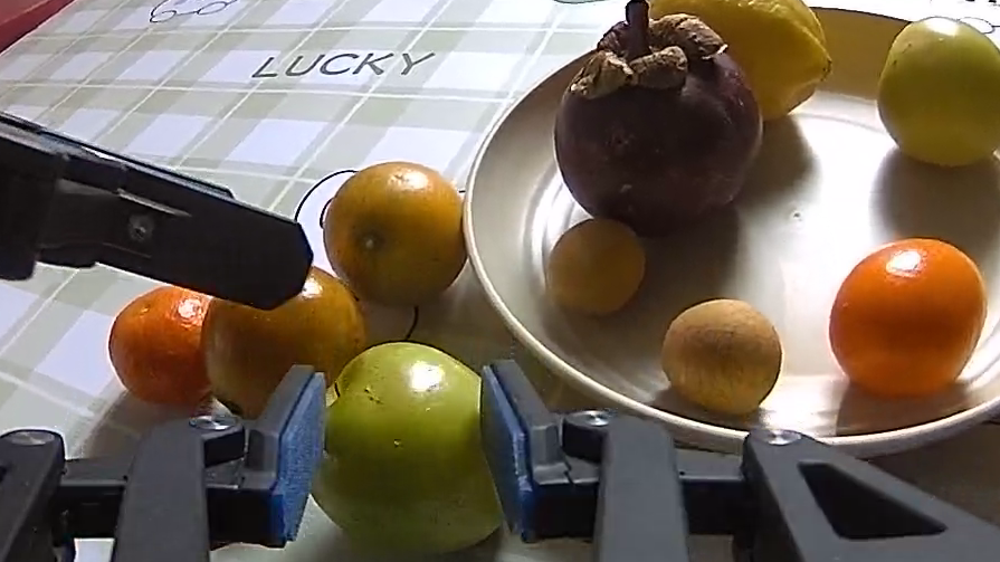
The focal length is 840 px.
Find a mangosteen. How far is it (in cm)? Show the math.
Pixel: (654, 145)
Endpoints: (615, 220), (707, 25)
Size in pixels = √((707 − 615)² + (220 − 25)²) = 216 px
True size ≈ 5.8 cm
Distance = focal length × true size / size in pixels = 840 × 5.8 / 216 = 22.6 cm
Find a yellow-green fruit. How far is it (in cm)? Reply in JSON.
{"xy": [944, 91], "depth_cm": 20.5}
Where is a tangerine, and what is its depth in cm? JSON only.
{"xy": [158, 342], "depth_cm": 22.3}
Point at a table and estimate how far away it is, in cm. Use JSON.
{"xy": [291, 112], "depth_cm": 36.4}
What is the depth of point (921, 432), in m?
0.14
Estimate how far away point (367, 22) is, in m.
0.42
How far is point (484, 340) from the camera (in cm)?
23.0
